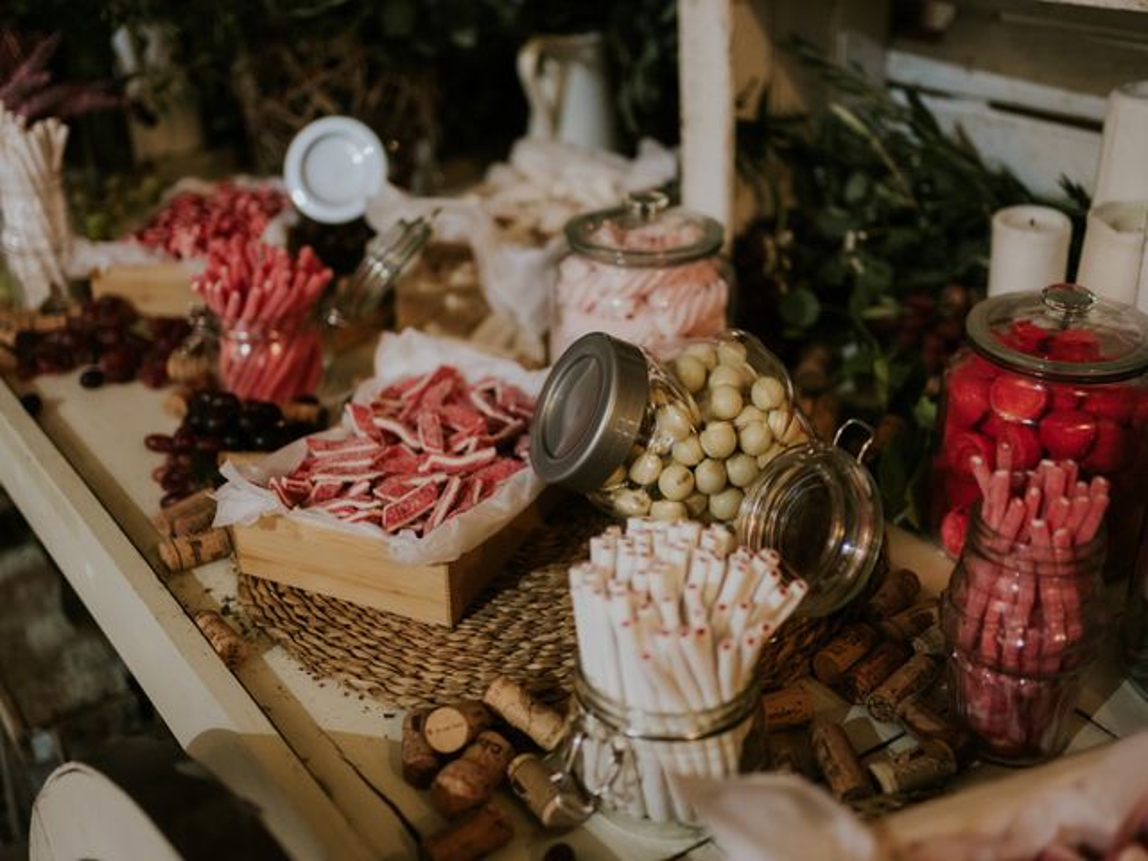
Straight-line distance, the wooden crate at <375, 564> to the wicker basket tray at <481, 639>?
I get 3.0 inches.

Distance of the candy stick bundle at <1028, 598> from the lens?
Somewhere near 38.3 inches.

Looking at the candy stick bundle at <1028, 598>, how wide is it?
I'd estimate 2.9 inches.

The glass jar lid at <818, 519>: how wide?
Maybe 3.7 inches.

